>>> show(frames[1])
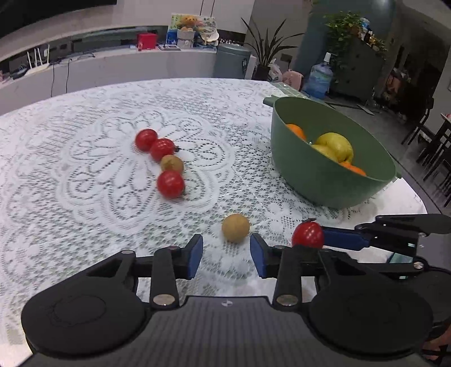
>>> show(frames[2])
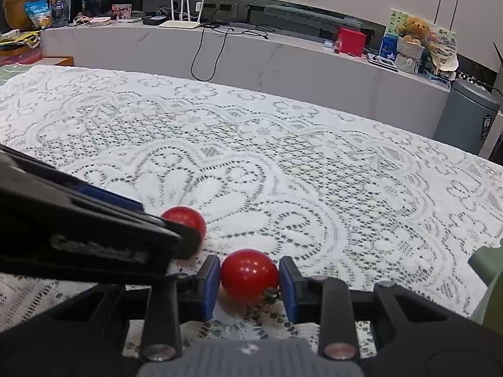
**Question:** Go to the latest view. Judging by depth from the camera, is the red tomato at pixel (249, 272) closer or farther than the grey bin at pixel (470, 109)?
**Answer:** Closer.

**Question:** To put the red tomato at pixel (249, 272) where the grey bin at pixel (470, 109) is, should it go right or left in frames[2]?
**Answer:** Right.

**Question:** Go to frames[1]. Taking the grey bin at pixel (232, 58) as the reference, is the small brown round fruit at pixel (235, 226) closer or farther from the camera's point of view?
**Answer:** Closer.

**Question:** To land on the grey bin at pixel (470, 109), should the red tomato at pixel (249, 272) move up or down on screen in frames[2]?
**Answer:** Up.

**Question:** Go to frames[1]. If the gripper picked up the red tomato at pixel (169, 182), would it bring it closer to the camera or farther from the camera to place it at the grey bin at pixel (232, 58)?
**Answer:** Farther.

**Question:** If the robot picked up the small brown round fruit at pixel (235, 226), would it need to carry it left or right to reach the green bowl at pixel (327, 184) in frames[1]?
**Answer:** Right.

